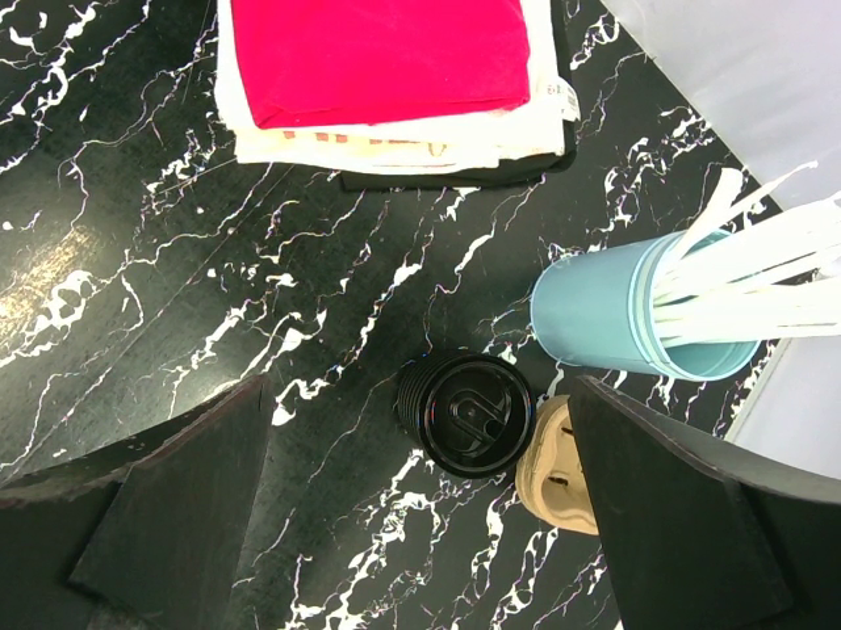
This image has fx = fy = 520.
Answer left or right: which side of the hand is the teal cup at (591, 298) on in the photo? right
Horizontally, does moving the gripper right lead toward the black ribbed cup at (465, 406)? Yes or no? yes
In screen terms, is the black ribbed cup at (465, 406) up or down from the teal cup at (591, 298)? down
